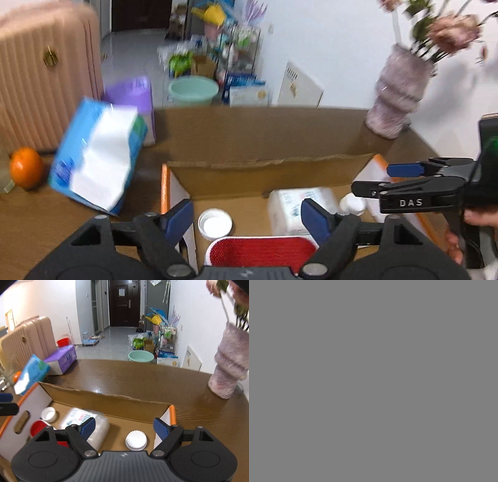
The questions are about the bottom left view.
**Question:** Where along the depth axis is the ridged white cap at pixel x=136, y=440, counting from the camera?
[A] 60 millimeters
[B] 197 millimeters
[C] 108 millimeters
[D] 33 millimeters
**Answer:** B

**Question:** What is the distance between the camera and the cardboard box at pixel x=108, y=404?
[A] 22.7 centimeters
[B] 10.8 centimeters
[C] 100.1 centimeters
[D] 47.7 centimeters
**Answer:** A

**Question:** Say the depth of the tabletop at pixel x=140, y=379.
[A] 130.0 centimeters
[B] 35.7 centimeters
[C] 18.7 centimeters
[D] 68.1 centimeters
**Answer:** B

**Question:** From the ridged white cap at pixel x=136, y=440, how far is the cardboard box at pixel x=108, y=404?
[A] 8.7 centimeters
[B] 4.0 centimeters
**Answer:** A

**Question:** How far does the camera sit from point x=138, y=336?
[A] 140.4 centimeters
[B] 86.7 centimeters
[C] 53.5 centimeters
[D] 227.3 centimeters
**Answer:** D

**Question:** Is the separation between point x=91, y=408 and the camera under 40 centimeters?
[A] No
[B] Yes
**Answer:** B

